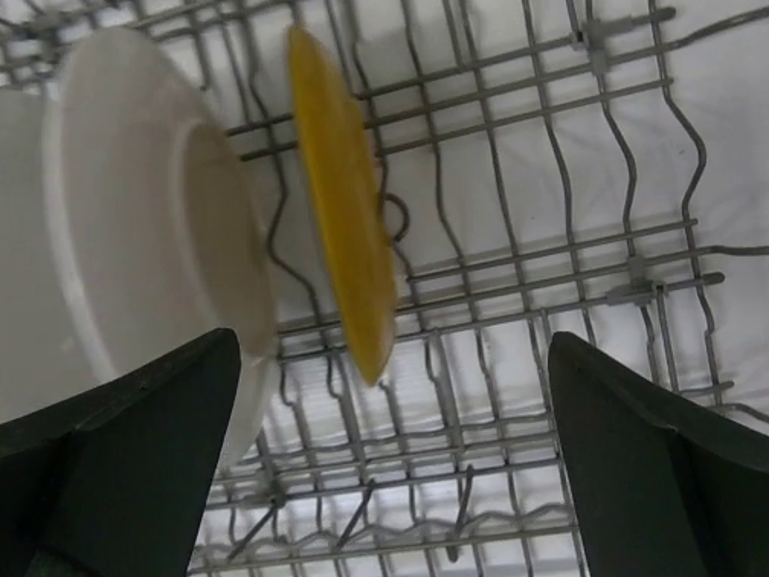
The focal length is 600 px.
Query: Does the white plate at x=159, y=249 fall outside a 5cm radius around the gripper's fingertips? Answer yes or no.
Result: yes
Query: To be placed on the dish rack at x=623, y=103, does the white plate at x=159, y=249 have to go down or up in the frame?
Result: up
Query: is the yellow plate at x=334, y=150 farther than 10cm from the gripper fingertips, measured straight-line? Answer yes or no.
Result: no
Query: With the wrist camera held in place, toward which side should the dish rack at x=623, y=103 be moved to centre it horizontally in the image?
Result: left
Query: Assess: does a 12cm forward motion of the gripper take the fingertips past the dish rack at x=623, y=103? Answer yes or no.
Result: no
